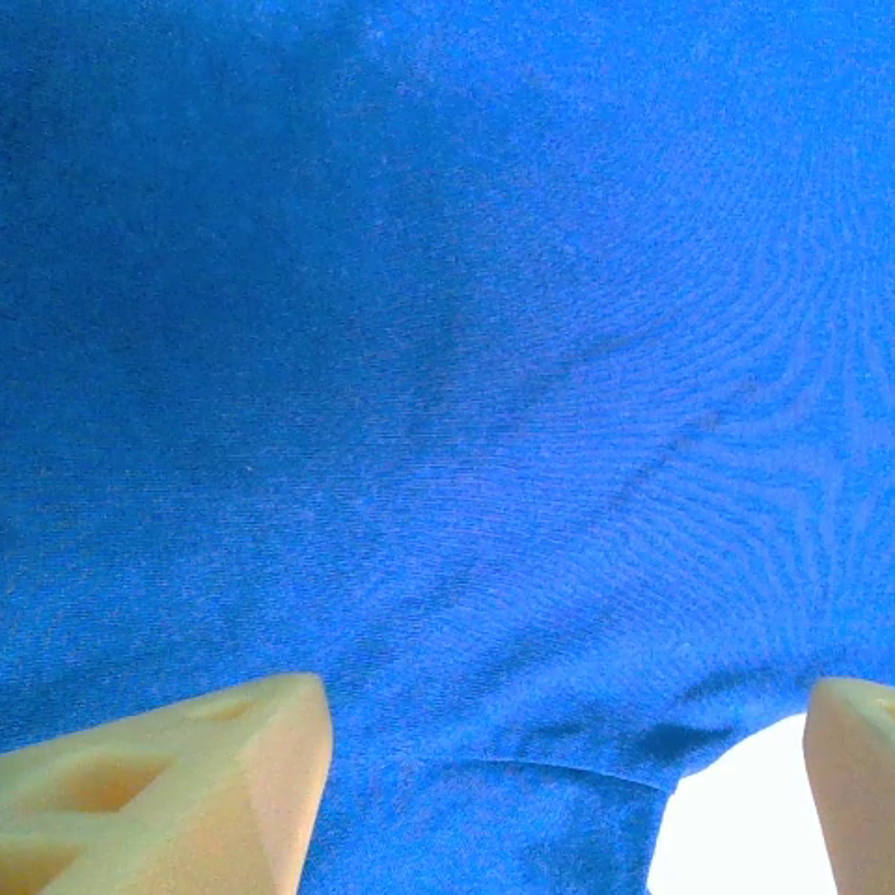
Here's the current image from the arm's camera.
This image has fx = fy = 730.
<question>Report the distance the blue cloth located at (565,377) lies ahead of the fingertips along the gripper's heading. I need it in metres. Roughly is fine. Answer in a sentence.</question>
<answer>Ignoring sideways offset, the blue cloth located at (565,377) is ahead of the fingertips along the tool axis by 0.11 m.</answer>
